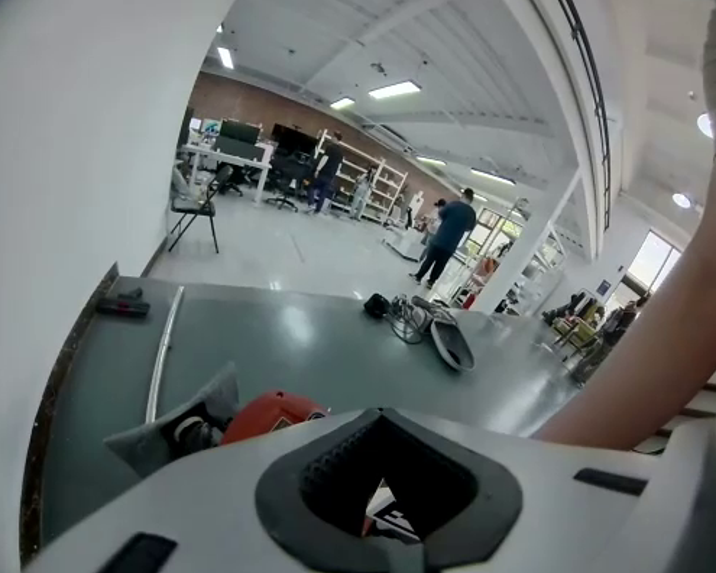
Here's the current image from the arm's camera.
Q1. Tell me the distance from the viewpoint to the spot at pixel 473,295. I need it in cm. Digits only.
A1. 305.4

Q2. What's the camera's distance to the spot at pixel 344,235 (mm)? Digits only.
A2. 4469

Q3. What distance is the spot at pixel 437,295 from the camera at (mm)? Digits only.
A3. 3534

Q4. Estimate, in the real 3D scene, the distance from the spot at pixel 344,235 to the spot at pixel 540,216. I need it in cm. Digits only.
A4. 342.5

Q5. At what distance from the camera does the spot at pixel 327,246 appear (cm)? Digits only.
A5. 343.4

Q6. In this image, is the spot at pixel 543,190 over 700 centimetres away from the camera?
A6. No.

